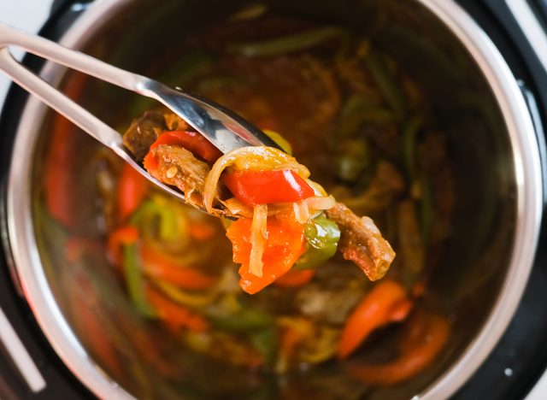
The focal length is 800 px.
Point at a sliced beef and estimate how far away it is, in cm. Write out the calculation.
Location: (361, 242)
Endpoints: (334, 206), (385, 273)
Apparent span = sqrt((385 - 334)**2 + (273 - 206)**2) = 84 px
Physical span ~ 3.5 cm
Depth = focal length * physical span / apparent span = 800 * 3.5 / 84 = 33.3 cm
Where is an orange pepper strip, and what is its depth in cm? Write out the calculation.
Location: (408, 353)
Endpoints: (367, 383), (448, 324)
Apparent span = sqrt((448 - 367)**2 + (383 - 324)**2) = 100 px
Physical span ~ 4.8 cm
Depth = focal length * physical span / apparent span = 800 * 4.8 / 100 = 38.4 cm
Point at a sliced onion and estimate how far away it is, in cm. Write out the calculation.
Location: (249, 163)
Endpoints: (205, 179), (295, 158)
Apparent span = sqrt((295 - 205)**2 + (179 - 158)**2) = 92 px
Physical span ~ 3.6 cm
Depth = focal length * physical span / apparent span = 800 * 3.6 / 92 = 31.3 cm
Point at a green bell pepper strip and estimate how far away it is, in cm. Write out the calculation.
Location: (289, 42)
Endpoints: (230, 51), (347, 32)
Apparent span = sqrt((347 - 230)**2 + (51 - 32)**2) = 119 px
Physical span ~ 6.1 cm
Depth = focal length * physical span / apparent span = 800 * 6.1 / 119 = 41.0 cm
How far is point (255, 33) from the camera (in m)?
0.410
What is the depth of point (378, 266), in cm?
32.7
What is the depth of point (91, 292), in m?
0.383
